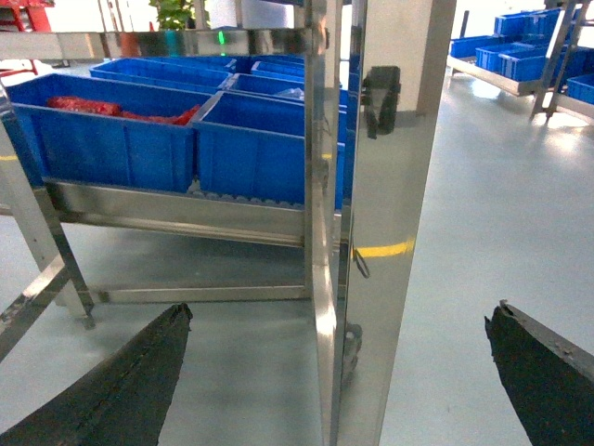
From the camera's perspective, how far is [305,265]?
2.908ft

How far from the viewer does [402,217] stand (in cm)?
20.2

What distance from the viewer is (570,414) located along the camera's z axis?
0.073 metres

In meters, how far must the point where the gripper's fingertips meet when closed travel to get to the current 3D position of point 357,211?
0.106

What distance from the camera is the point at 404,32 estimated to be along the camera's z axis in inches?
6.05

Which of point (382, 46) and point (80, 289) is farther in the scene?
point (80, 289)

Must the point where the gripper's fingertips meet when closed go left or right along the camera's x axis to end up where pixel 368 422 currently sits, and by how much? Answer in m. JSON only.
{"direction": "right", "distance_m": 0.045}

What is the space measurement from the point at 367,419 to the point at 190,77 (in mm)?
1468

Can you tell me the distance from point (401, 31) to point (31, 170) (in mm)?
804

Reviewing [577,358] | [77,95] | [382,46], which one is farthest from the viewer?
[77,95]

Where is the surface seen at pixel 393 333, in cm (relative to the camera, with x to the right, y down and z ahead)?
(6.0, 6.7, 24.7)

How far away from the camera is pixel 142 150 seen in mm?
849

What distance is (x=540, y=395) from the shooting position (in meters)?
0.080

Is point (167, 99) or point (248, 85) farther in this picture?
point (248, 85)

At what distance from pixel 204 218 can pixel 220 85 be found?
58.2 centimetres

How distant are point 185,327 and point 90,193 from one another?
880mm

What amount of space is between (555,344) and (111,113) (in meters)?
1.200

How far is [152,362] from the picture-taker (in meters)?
0.083

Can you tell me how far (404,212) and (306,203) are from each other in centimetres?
60.4

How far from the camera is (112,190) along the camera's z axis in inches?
33.27

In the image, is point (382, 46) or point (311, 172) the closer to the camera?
point (382, 46)

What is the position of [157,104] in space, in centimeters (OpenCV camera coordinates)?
(-42.9, -37.5, 109.3)

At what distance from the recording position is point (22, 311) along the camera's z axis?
695 mm

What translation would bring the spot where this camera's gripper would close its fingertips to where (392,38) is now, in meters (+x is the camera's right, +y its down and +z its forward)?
(0.028, -0.103, 0.053)

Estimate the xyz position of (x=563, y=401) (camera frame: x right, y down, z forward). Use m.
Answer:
(0.052, 0.034, 0.074)

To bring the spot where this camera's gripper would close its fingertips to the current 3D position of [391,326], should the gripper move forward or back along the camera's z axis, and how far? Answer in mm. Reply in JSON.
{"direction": "forward", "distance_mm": 143}

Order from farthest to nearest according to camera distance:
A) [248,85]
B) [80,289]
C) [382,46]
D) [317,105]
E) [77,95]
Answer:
[248,85] > [77,95] > [80,289] > [317,105] > [382,46]
